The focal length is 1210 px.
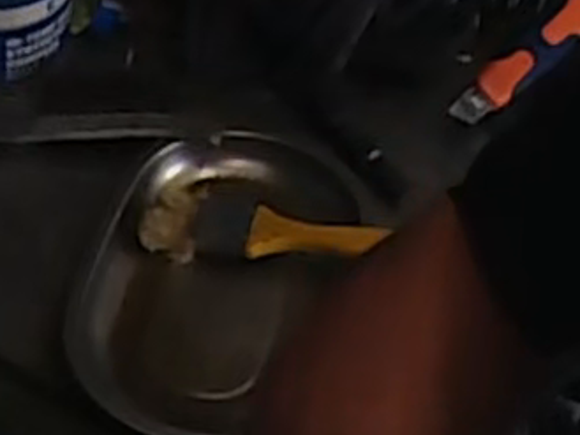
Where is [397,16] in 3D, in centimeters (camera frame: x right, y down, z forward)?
(6.9, -13.1, 79.8)

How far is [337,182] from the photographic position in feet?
2.505

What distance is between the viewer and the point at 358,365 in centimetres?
44.2

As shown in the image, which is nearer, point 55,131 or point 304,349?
point 304,349

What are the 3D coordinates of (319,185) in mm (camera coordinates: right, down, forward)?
(18, -20, 764)

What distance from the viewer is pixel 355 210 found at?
0.765 meters

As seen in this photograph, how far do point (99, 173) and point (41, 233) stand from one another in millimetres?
54

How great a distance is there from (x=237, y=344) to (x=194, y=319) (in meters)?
0.029

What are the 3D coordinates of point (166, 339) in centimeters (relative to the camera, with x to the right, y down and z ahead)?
(-7.1, 7.0, 69.1)

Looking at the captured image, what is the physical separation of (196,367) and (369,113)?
0.262m

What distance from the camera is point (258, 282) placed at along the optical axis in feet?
2.350

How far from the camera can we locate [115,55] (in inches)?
32.31

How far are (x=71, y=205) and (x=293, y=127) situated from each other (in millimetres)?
166

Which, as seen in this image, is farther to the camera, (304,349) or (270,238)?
(270,238)

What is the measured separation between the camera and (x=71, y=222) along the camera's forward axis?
749mm

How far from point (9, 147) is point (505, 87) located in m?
0.335

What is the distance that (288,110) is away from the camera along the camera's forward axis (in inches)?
32.27

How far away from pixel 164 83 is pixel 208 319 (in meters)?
0.180

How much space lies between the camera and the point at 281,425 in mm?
386

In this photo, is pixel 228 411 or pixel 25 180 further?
pixel 25 180

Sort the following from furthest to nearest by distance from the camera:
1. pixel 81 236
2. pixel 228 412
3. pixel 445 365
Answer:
pixel 81 236 > pixel 228 412 > pixel 445 365

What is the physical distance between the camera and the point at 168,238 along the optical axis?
0.709m

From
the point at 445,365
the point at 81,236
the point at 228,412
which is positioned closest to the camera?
the point at 445,365
